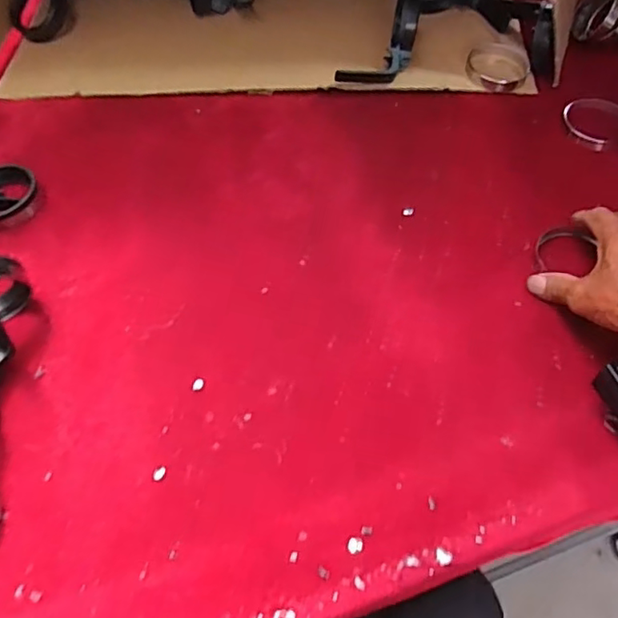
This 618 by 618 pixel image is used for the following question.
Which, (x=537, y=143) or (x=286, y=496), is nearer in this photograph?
(x=286, y=496)

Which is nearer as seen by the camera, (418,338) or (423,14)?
(418,338)

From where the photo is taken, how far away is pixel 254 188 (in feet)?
1.928

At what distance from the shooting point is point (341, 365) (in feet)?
1.549

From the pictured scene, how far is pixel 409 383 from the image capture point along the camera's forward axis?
0.464 m

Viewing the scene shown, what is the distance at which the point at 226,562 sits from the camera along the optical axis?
0.395 metres

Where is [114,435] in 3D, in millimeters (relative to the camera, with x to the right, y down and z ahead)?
(-148, 97, 446)

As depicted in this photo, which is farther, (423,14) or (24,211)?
(423,14)

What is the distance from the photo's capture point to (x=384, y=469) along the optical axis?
426 millimetres

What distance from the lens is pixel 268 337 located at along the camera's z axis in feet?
1.605

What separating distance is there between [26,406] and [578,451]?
425 millimetres

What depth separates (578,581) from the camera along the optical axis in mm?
989

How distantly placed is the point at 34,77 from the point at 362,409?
58.7 centimetres

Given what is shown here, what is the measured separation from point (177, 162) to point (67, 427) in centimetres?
30.6

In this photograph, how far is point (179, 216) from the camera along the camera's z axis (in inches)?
22.69

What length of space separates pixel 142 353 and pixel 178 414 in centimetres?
6.7

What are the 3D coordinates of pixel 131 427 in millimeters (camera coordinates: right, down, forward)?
(-136, 91, 449)

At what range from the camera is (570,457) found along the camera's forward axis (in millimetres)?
416

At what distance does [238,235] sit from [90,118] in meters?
0.256

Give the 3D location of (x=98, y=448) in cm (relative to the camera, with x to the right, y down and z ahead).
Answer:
(-15.9, 10.5, 44.3)

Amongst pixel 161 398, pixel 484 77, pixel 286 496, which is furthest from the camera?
pixel 484 77

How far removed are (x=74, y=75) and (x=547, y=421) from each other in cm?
66.3

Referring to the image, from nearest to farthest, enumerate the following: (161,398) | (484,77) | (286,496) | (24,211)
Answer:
(286,496) → (161,398) → (24,211) → (484,77)
